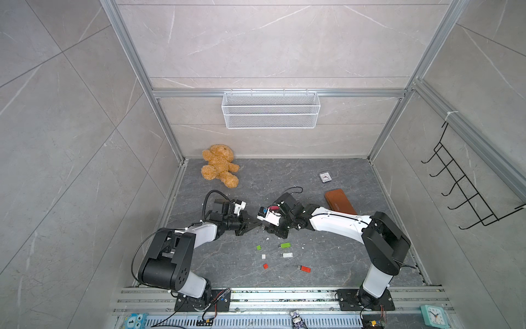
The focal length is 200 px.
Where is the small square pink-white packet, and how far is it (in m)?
(325, 176), 1.112 m
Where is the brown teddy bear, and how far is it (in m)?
(219, 157), 1.113 m
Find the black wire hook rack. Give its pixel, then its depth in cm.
(486, 217), 59.2 cm
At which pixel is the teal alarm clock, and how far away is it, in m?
(434, 317), 0.702 m
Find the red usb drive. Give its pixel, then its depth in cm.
(305, 269), 82.1 cm
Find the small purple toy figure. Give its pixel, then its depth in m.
(297, 322), 0.683 m
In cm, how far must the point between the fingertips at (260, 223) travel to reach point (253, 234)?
9.2
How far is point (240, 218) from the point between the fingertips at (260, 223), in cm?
10.3
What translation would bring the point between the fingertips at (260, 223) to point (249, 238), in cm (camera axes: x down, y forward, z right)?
8.1, 3.8, -5.2
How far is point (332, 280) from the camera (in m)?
0.799
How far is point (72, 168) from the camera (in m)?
0.574
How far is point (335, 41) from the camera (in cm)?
78.6
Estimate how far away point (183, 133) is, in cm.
113.1
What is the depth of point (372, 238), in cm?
46.3
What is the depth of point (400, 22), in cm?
74.6
